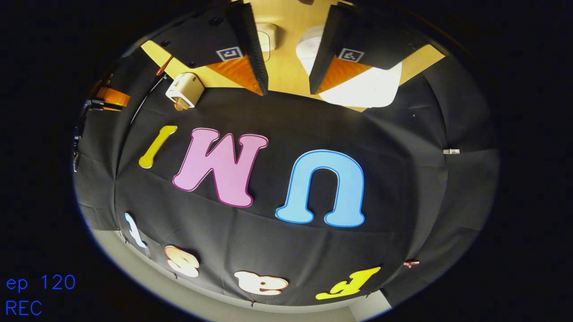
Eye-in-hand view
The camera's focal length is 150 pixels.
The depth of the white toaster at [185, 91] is 50.6 centimetres.
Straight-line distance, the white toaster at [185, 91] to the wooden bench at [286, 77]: 51.2 centimetres.
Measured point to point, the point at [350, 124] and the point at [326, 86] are 56.6 centimetres apart.
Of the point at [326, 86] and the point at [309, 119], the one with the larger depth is the point at [309, 119].
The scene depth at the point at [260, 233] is 44.1 centimetres.
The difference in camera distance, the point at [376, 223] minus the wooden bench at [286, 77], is -12.7 centimetres.
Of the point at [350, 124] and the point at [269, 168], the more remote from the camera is the point at [350, 124].
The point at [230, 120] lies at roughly 57.7 centimetres from the camera.
